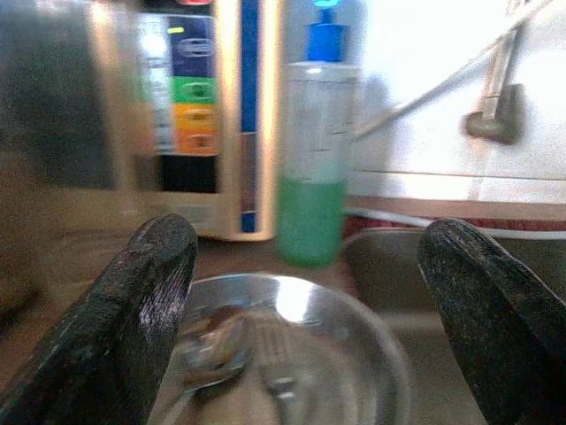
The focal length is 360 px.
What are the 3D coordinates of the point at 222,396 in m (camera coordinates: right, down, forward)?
(-0.035, 0.103, 0.198)

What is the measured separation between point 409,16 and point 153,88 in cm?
32.2

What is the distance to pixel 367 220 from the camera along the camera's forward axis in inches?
17.08

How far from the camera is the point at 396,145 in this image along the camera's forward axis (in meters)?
0.477

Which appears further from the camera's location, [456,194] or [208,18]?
[456,194]

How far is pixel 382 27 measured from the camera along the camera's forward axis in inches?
16.58

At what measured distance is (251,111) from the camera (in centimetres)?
27.3

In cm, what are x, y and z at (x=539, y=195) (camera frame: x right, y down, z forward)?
(37.5, -2.4, 52.0)

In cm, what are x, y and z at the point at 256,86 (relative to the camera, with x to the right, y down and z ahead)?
(-2.1, -9.4, 26.6)

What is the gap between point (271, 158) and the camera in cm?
29.0

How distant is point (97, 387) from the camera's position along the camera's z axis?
0.056m

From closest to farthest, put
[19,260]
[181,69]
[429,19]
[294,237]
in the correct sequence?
[19,260] < [181,69] < [294,237] < [429,19]

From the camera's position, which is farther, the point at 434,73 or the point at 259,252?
the point at 434,73

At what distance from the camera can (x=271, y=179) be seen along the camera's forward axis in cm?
29.8

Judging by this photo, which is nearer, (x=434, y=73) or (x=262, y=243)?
(x=262, y=243)

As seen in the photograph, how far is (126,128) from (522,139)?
0.499 m

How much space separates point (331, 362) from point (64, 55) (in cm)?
24.1

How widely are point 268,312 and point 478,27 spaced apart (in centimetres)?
41.9

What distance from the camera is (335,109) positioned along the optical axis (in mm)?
270

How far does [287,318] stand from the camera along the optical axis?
24.1 centimetres

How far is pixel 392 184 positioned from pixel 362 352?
12.79 inches

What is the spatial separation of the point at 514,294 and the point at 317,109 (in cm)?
22.2

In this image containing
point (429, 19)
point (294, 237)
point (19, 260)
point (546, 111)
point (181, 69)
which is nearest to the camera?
point (19, 260)
